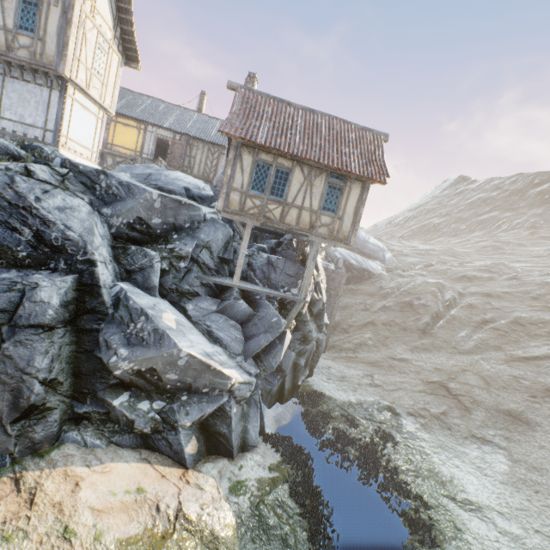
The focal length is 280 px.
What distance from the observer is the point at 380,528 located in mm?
9844

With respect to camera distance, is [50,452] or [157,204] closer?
[50,452]

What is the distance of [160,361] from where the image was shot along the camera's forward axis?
8.93 m

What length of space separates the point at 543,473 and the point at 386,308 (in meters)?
19.2

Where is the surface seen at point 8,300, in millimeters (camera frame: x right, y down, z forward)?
(-6402, 608, 6598)

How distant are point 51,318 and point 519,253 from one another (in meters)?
71.5

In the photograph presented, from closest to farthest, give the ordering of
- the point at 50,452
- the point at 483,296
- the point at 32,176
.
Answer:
1. the point at 50,452
2. the point at 32,176
3. the point at 483,296

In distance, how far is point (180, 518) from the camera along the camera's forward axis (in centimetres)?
731

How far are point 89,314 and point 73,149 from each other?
32.9 feet

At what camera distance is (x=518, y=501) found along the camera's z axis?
1172cm

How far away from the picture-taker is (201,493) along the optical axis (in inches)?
327

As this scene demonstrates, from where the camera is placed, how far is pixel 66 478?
6984mm

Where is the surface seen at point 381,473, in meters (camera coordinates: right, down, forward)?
(4.86, 8.99, 12.48)

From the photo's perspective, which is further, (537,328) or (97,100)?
(537,328)

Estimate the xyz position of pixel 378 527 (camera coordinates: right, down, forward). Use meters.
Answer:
(3.72, 9.07, 9.89)

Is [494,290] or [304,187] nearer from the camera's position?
[304,187]

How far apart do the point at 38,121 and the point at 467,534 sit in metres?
24.3

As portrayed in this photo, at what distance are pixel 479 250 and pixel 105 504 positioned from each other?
70.8 m

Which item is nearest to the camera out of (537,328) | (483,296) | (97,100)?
(97,100)

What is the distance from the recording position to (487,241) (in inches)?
2534

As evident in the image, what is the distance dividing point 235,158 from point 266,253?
242 inches

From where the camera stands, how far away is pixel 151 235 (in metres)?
11.0

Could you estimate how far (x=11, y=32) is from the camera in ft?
37.2
